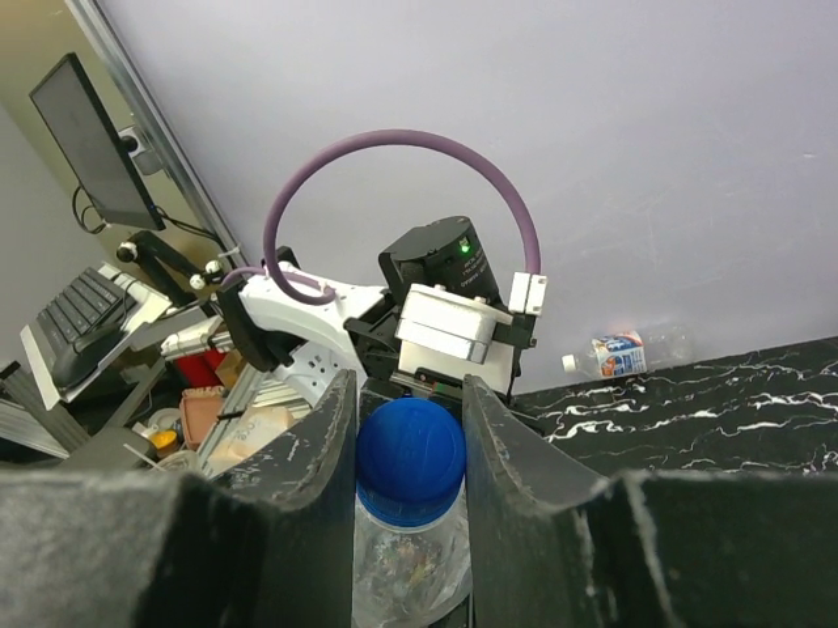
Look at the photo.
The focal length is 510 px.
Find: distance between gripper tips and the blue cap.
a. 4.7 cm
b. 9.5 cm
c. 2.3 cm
c. 2.3 cm
